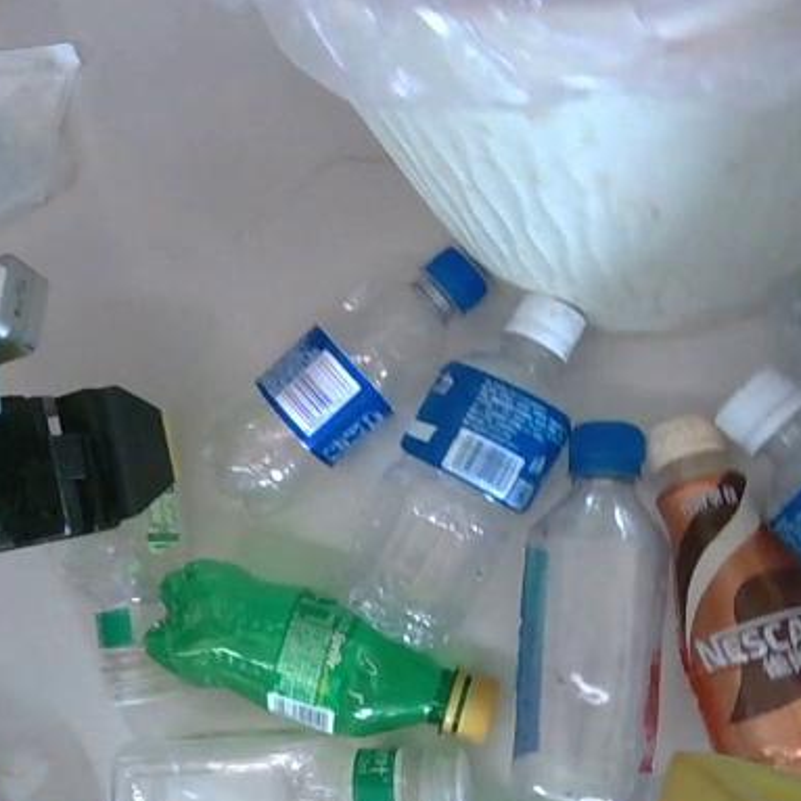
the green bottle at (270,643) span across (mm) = 55
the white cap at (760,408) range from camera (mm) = 316
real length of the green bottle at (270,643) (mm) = 157
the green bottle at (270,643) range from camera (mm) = 364
